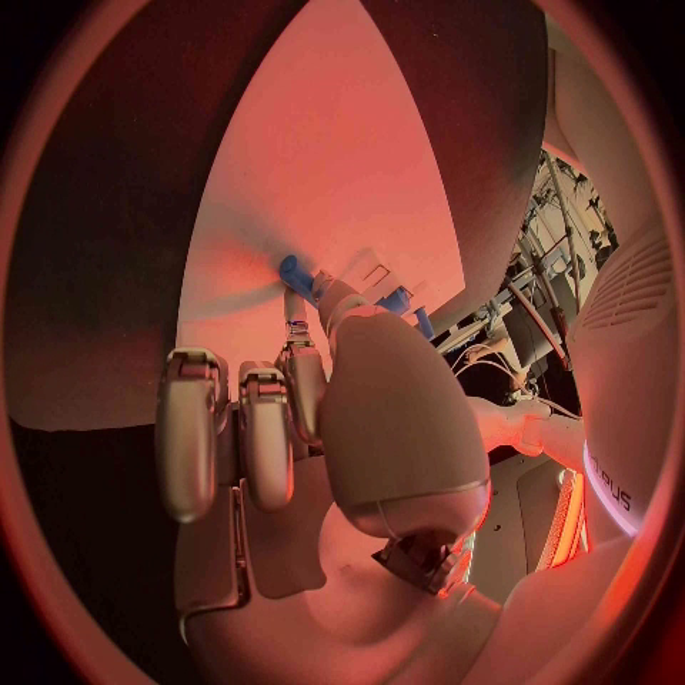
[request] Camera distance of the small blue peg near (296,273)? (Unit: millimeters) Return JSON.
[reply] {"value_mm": 114}
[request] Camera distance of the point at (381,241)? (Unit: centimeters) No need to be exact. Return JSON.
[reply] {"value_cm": 13}
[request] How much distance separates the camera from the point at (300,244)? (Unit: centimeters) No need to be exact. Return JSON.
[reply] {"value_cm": 11}
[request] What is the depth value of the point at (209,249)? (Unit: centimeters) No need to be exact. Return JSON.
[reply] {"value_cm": 8}
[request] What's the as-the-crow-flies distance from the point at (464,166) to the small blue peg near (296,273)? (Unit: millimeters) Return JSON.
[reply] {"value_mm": 135}
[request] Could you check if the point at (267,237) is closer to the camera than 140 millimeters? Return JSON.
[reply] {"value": true}
